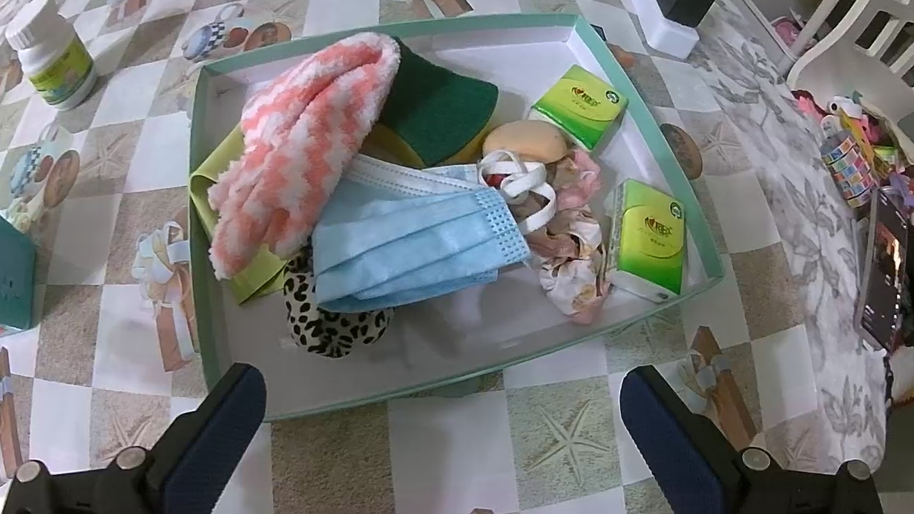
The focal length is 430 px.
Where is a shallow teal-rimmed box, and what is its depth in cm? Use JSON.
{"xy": [636, 128], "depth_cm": 27.2}
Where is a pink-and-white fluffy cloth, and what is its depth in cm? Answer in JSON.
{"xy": [300, 141], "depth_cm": 17.6}
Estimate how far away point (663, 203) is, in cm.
23.4
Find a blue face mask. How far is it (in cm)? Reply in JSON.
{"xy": [418, 246], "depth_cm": 16.6}
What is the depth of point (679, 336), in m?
0.231
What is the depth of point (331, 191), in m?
0.176
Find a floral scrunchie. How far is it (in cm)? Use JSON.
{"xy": [571, 253], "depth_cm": 21.7}
